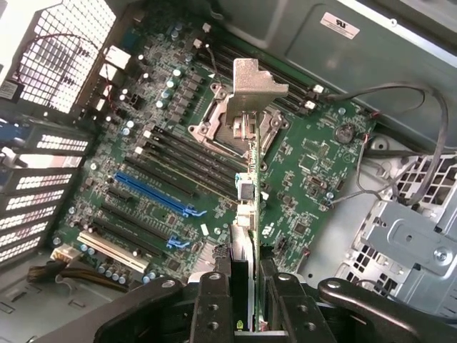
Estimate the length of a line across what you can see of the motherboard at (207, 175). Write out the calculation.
Actual span ≈ 29.5 cm
Edges: (96, 113), (314, 236)
Span in the image = sqrt((314 - 96)^2 + (236 - 113)^2) = 250 px
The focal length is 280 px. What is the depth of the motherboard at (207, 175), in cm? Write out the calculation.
Depth = focal length * actual span / span in the image = 280 * 29.5 / 250 = 33.0 cm
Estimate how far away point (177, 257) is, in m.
0.336
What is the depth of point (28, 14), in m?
0.177
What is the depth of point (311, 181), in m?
0.333
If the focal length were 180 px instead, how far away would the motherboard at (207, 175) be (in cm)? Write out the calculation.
Depth = focal length * actual span / span in the image = 180 * 29.5 / 250 = 21.2 cm
